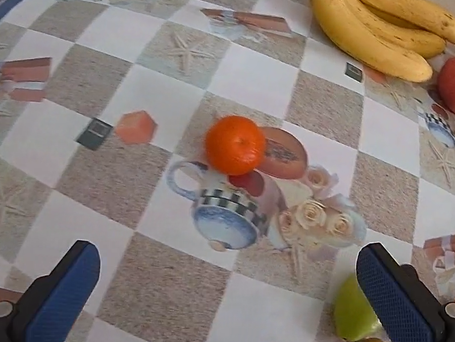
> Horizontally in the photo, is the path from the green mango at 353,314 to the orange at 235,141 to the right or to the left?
Left.
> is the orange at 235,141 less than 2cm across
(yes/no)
No.
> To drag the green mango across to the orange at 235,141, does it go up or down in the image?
Up.
